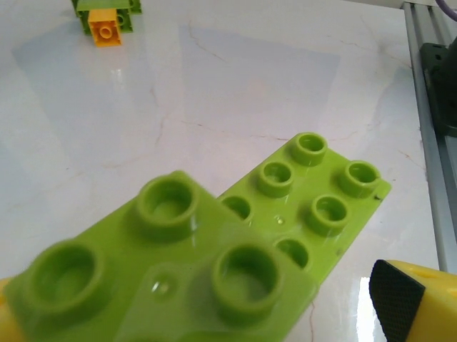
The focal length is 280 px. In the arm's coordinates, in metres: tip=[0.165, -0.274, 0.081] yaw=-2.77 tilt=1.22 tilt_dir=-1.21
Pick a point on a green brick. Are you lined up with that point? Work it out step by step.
Green brick: at (124, 17)
Where the gripper would land if it went straight down: (228, 332)
Error right in the image ≈ -0.141 m
Error up in the image ≈ 0.367 m
Image right, in the arm's axes = (cos(yaw), sin(yaw)) = (cos(-2.77), sin(-2.77)) = (-0.932, -0.363)
Image up, in the arm's axes = (-sin(yaw), cos(yaw)) = (0.363, -0.932)
Move = error right × image right + error up × image up = -0.141 × (-0.932, -0.363) + 0.367 × (0.363, -0.932) = (0.265, -0.291) m
Target = tip + move = (0.165, -0.274) + (0.265, -0.291) = (0.430, -0.565) m
Distance to move = √(0.265² + (-0.291)²) = 0.394 m
Lined up (within 0.02 m)? 0.394 ≥ 0.02, so no
